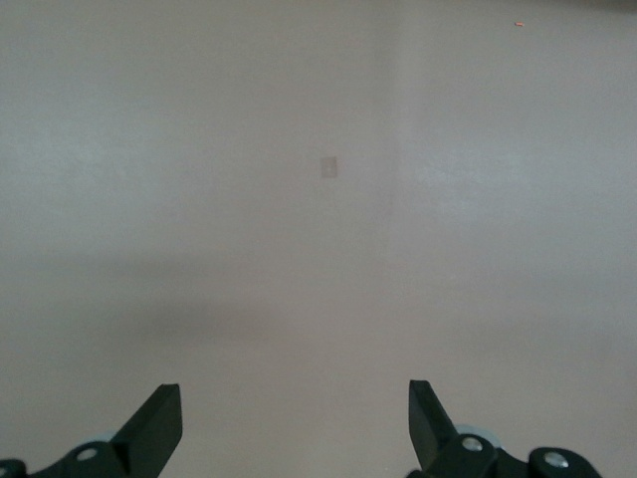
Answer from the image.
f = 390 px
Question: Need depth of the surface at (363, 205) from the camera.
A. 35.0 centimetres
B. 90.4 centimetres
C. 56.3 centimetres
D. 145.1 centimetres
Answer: C

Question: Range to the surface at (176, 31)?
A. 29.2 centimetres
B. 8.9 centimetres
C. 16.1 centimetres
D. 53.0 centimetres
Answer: D

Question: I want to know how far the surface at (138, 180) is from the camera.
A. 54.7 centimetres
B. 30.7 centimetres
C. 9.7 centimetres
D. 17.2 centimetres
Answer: A

